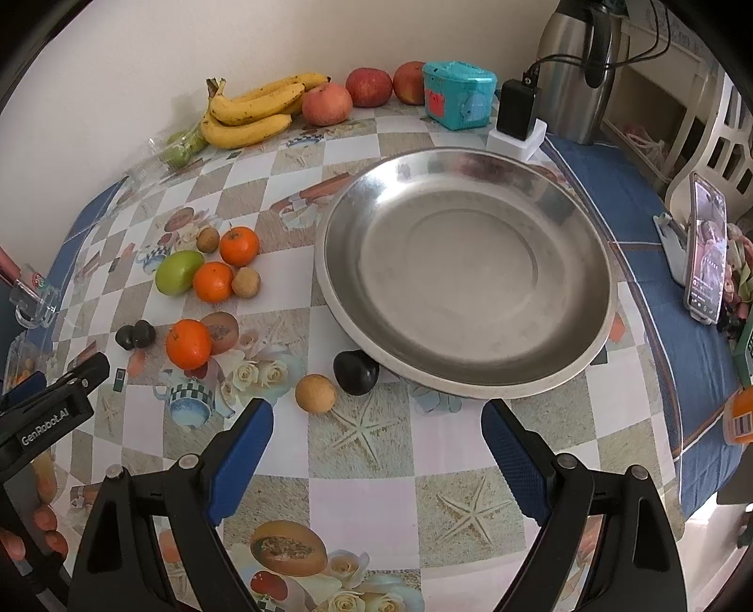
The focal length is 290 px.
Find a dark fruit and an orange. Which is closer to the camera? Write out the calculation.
Dark fruit: pixel (356, 373), depth ≈ 17.0 cm
Orange: pixel (212, 279), depth ≈ 20.6 cm
Comparison: 17.0 < 20.6
Closer: dark fruit
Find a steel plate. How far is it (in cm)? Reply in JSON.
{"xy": [459, 266], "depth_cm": 21.7}
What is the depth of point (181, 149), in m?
0.33
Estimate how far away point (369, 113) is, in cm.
35.0
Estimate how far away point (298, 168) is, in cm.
29.5
